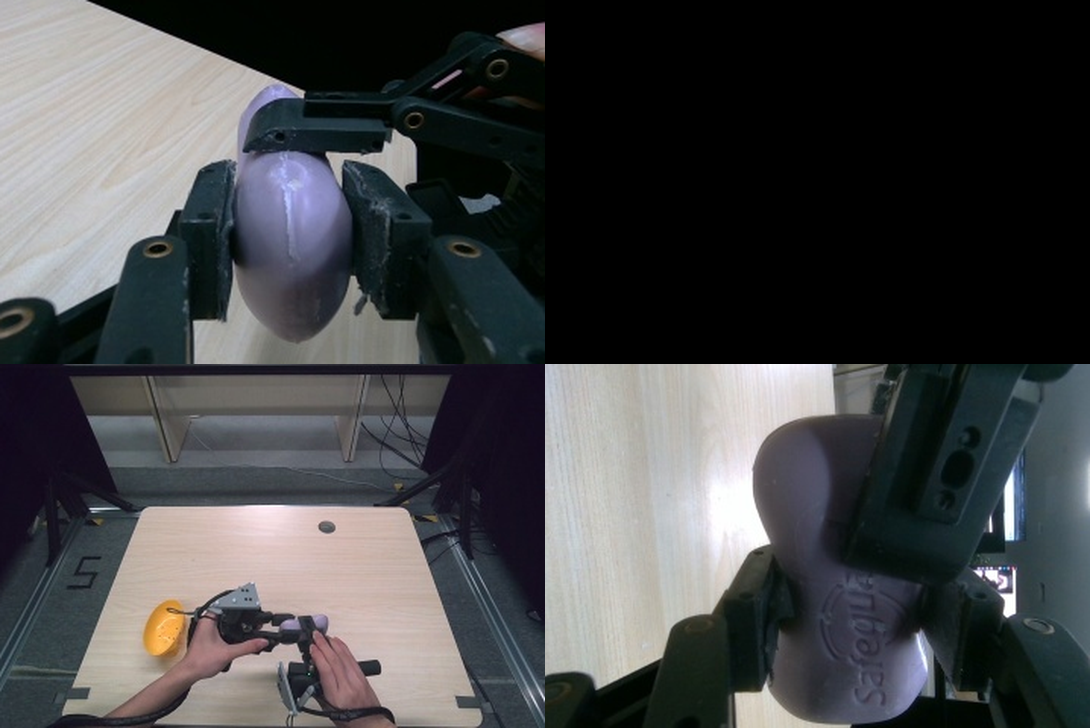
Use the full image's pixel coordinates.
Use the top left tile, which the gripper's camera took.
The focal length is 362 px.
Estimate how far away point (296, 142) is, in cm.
8.6
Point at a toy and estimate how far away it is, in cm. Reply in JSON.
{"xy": [290, 256], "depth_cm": 7.7}
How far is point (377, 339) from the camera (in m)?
0.245
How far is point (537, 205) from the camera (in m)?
0.120
